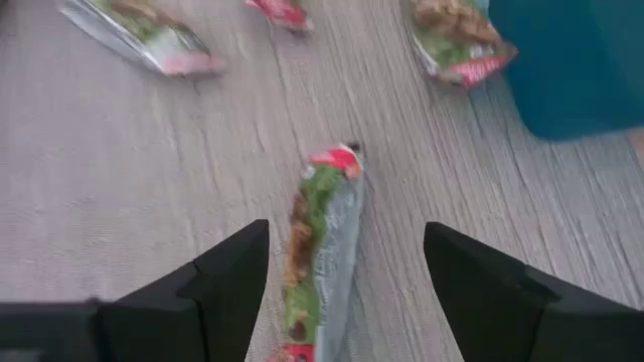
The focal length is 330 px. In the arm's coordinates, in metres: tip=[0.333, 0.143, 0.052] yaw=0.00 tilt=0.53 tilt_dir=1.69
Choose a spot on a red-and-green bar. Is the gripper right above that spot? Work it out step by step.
Red-and-green bar: pixel (321, 241)
Going straight down, the gripper lands at: (349, 235)
Error right in the picture ≈ -0.012 m
Error up in the picture ≈ -0.003 m
Picture right, in the arm's axes = (cos(yaw), sin(yaw)) = (cos(0.00), sin(0.00)) = (1.000, 0.000)
Picture up, in the arm's axes = (-sin(yaw), cos(yaw)) = (0.000, 1.000)
Move = error right * picture right + error up * picture up = -0.012 * (1.000, 0.000) + (-0.003) * (0.000, 1.000) = (-0.012, -0.003) m
Target = tip + move = (0.333, 0.143) + (-0.012, -0.003) = (0.321, 0.140) m
Length of the move = sqrt((-0.012)^2 + (-0.003)^2) = 0.012 m
Lined up (within 0.02 m)? 0.012 < 0.02, so yes
